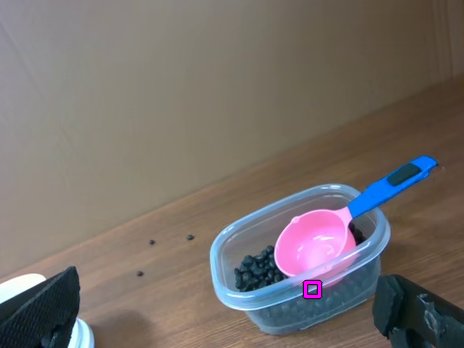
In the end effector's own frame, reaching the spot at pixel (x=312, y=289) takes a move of 2.4 inches to the right, 4.4 inches down and 4.4 inches forward.
